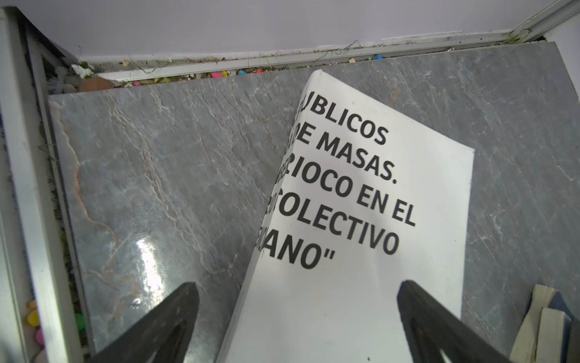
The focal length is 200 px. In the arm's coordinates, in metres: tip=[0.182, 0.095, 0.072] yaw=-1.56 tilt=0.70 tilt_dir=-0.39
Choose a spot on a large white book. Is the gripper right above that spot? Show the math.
Large white book: at (365, 222)
Going straight down, the gripper lands at: (274, 276)
Error right in the image: about 0.066 m
Error up in the image: about 0.029 m
Image right, in the arm's axes = (cos(yaw), sin(yaw)) = (cos(-1.56), sin(-1.56)) = (0.011, -1.000)
Image up, in the arm's axes = (-sin(yaw), cos(yaw)) = (1.000, 0.011)
Move = error right * image right + error up * image up = 0.066 * (0.011, -1.000) + 0.029 * (1.000, 0.011) = (0.030, -0.066) m
New position = tip + move = (0.182, 0.095) + (0.030, -0.066) = (0.212, 0.029) m
Distance to move = sqrt(0.030^2 + (-0.066)^2) = 0.072 m
Lined up (within 0.02 m)? 0.072 >= 0.02, so no
